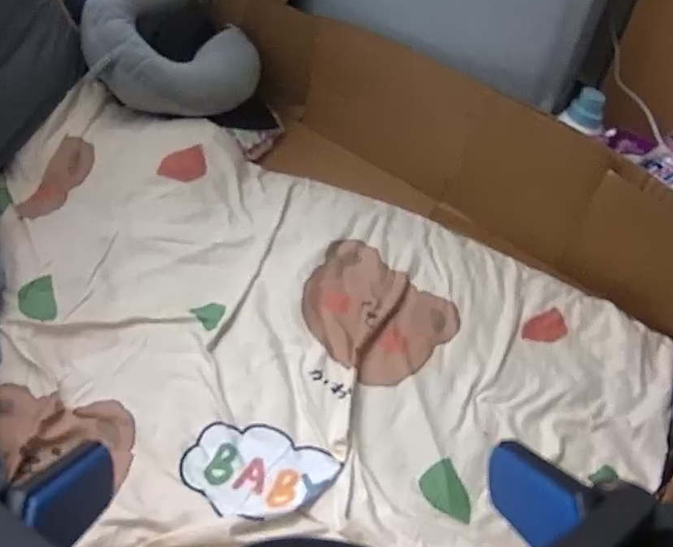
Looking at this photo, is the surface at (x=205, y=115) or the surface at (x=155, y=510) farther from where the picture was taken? surface at (x=205, y=115)
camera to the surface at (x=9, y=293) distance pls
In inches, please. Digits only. 26.4
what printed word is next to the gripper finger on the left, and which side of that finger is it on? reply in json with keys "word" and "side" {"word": "baby", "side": "right"}
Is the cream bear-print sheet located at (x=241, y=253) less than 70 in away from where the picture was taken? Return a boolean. true
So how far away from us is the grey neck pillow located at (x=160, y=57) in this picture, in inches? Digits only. 32.3
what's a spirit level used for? it's used to check whether a surface is perfectly horizontal or vertical.
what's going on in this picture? a cream sheet printed with bears and colourful patches is spread out beside some cardboard, with a grey neck pillow at the top left and two blue-padded gripper fingers at the bottom.
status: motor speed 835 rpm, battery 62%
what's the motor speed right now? the motor speed is 835 rpm.
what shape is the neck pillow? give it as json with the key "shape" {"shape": "u-shaped"}
